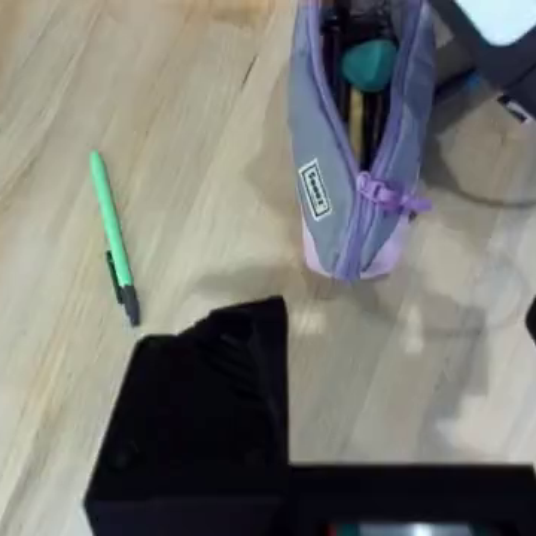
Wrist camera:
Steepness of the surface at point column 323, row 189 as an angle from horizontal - 58 deg
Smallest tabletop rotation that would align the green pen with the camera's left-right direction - 74 deg
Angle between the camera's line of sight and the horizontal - 83 deg
